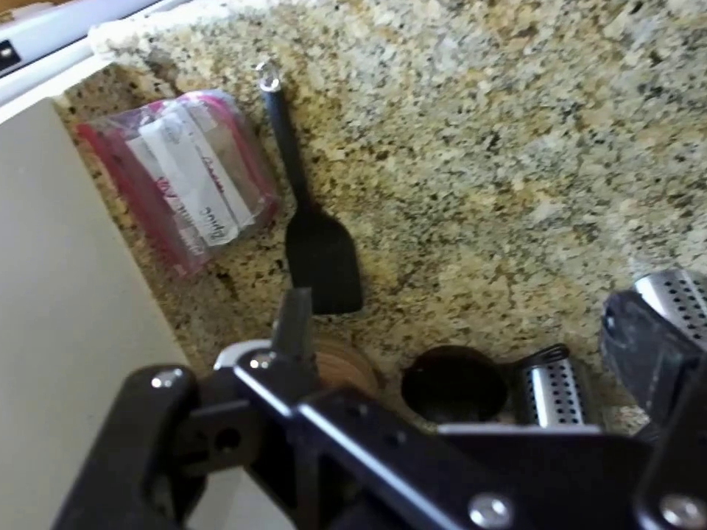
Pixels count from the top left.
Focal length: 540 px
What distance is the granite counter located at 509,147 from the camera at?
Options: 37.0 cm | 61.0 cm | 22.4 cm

61.0 cm

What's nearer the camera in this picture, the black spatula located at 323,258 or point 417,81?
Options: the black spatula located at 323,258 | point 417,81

point 417,81

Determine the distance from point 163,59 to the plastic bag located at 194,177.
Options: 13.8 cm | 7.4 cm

13.8 cm

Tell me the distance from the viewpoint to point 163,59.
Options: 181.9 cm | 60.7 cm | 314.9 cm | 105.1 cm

60.7 cm

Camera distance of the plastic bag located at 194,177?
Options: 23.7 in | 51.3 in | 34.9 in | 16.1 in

23.7 in

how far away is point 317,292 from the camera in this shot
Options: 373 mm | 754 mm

754 mm

